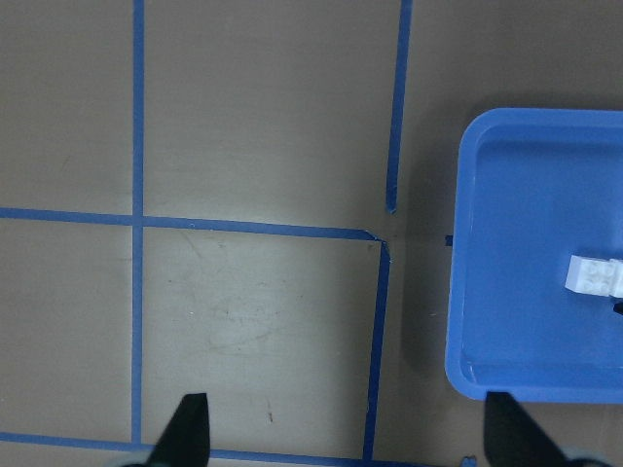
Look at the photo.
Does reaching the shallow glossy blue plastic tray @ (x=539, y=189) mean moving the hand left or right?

right

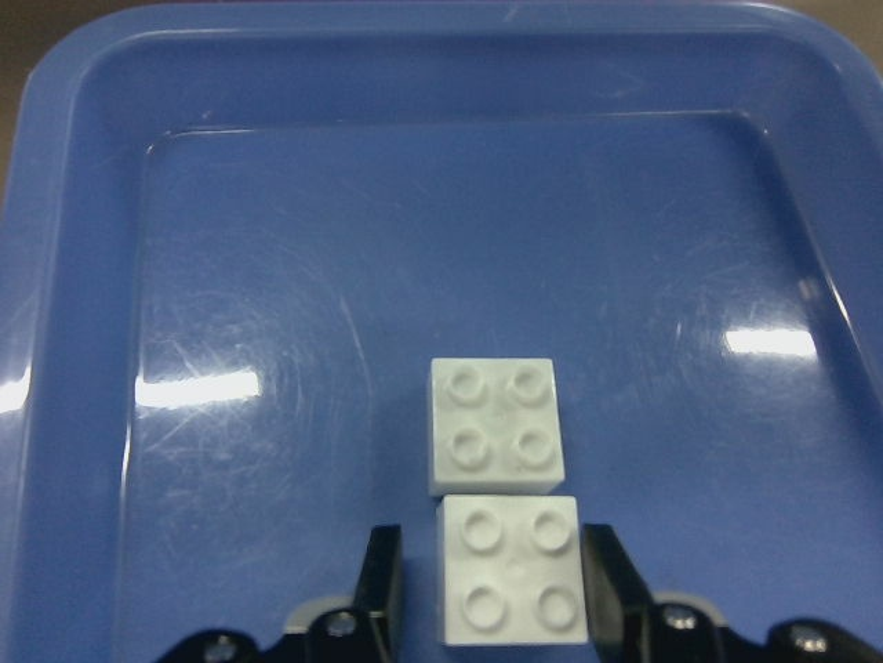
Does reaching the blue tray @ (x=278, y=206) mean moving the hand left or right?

left

